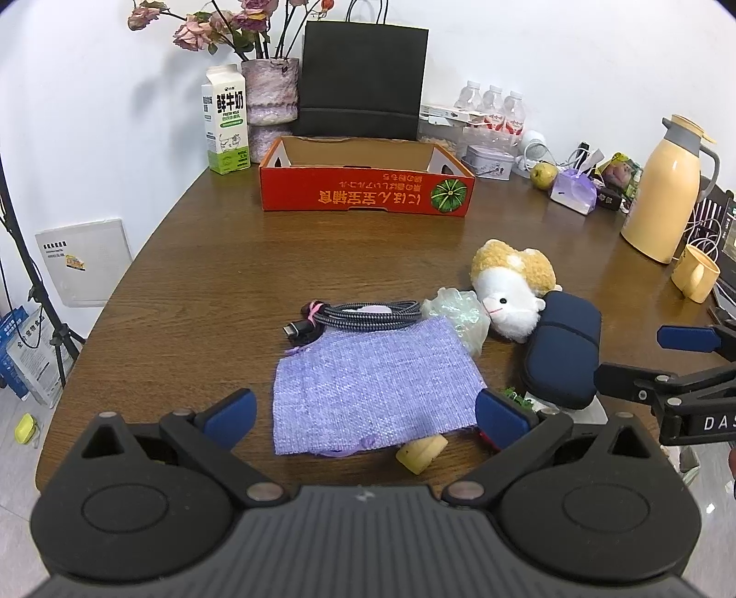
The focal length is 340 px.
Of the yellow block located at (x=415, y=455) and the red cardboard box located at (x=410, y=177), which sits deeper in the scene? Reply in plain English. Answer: Given the yellow block located at (x=415, y=455) and the red cardboard box located at (x=410, y=177), the farther one from the lens is the red cardboard box.
